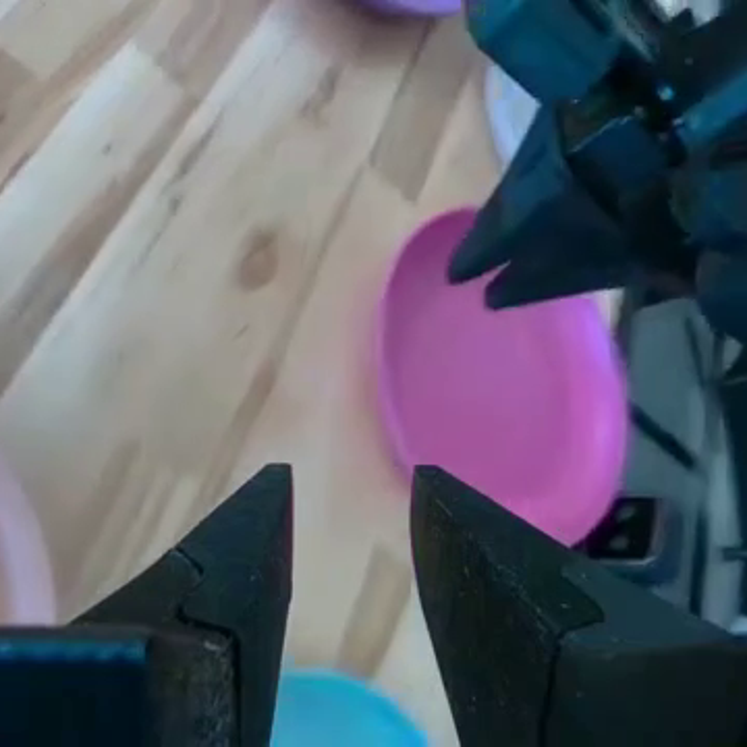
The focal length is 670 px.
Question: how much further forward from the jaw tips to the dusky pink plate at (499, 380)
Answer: 284 mm

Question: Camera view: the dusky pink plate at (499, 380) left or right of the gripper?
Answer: right

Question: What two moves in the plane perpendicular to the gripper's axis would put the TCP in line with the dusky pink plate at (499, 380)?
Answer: right by 109 mm, down by 83 mm

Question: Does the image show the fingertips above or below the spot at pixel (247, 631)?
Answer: above

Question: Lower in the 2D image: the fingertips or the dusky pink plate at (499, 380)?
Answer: the fingertips

